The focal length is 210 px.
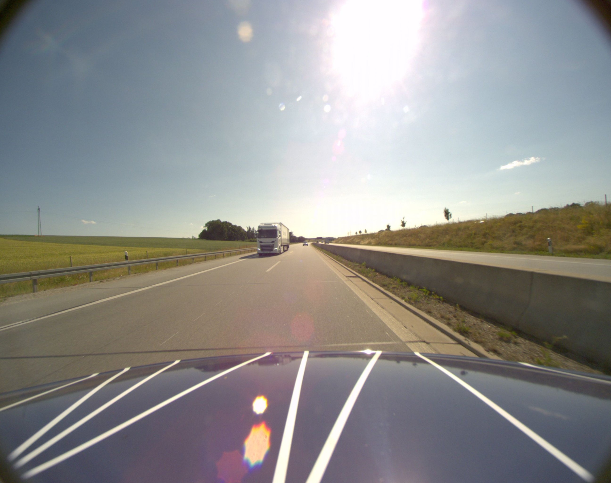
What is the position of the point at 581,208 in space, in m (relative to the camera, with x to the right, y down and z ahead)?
(23.34, -2.97, 18.21)

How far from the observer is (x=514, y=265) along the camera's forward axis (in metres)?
9.93

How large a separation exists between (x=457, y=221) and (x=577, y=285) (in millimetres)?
32068

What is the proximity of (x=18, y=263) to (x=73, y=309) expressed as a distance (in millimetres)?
24333

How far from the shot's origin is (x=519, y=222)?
2234 centimetres

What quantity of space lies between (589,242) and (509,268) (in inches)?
451

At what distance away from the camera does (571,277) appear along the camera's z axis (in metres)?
6.98

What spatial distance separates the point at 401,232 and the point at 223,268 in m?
44.7

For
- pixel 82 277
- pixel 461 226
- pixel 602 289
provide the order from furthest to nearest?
pixel 461 226 > pixel 82 277 > pixel 602 289

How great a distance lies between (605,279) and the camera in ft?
21.4

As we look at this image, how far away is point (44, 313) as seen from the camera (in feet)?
18.3

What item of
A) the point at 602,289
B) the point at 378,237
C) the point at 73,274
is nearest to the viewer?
the point at 602,289

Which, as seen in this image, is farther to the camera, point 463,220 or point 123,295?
point 463,220

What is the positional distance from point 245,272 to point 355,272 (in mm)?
5939

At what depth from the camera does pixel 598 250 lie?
539 inches

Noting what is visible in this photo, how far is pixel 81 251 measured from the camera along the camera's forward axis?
35.9 metres

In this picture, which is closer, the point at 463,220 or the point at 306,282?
the point at 306,282

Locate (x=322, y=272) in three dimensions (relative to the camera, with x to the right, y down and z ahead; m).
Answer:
(0.82, 1.48, 11.10)

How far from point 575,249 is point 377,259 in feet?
53.2

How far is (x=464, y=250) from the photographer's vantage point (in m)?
20.8

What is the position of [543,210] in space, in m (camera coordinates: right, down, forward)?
(23.29, -3.27, 21.12)

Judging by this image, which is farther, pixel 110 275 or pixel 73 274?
pixel 110 275

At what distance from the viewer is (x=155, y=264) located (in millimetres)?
14011
